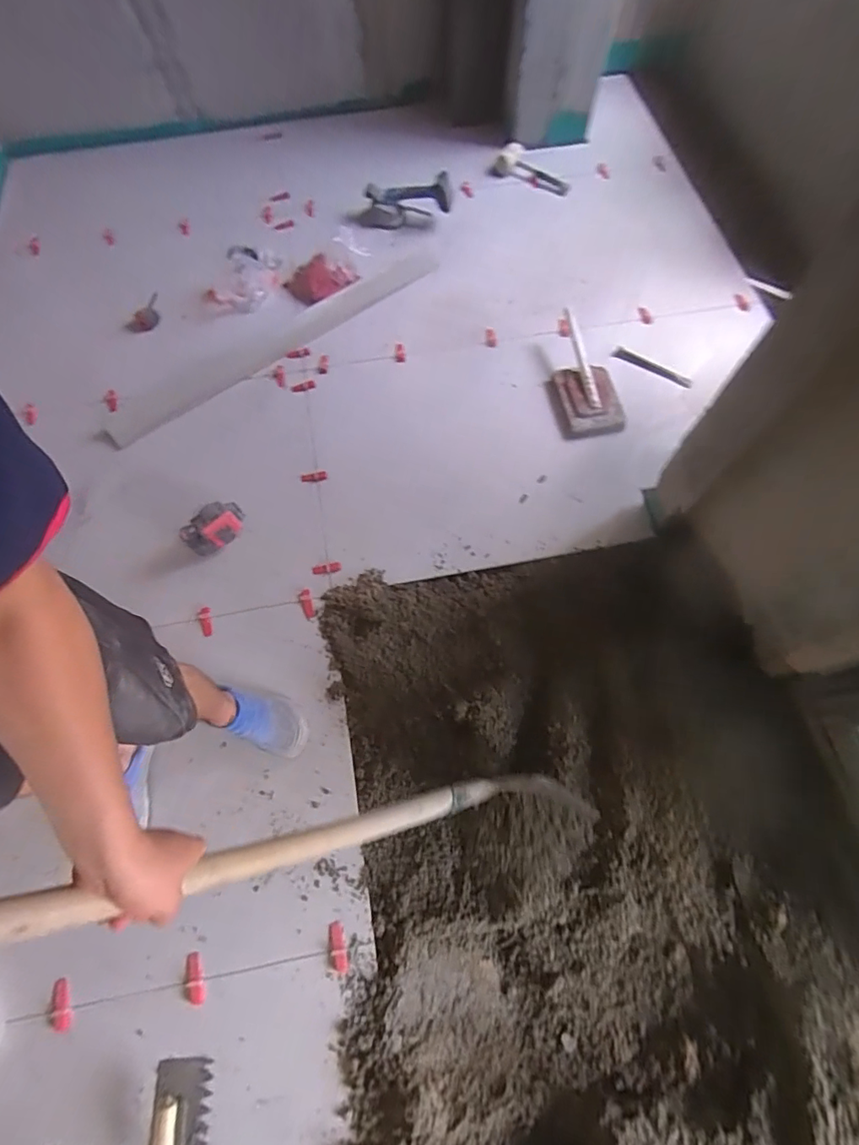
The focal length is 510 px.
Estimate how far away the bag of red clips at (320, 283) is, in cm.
168.7
